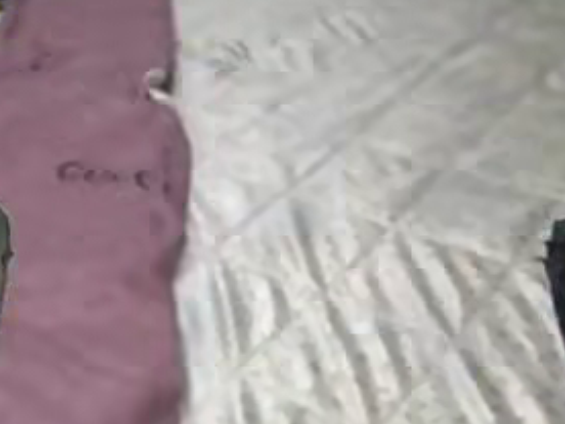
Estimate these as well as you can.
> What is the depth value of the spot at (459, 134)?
777 millimetres
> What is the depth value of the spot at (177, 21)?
1015 millimetres
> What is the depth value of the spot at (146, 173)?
696 millimetres
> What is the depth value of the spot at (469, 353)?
557 millimetres
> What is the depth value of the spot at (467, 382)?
538 millimetres
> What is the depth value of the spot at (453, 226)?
666 millimetres
